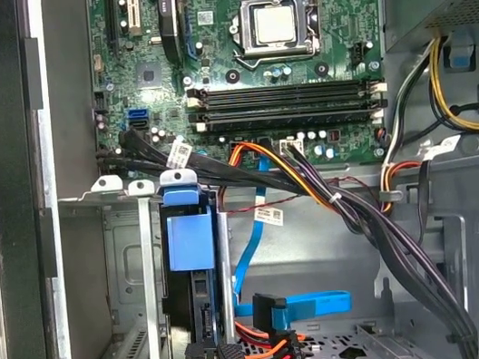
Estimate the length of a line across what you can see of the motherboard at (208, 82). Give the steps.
True span: about 24.0 cm
Edges: (93, 82), (384, 82)
Span in pixels = 384 - 93 = 291 px
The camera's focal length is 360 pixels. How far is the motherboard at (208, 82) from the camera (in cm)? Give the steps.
Distance = focal length * true span / span in pixels = 360 * 24.0 / 291 = 29.7 cm
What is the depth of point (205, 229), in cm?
17.2
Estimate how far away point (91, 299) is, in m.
0.267
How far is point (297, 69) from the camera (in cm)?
30.2
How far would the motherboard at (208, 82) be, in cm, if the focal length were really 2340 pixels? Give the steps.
Distance = focal length * true span / span in pixels = 2340 * 24.0 / 291 = 193.0 cm
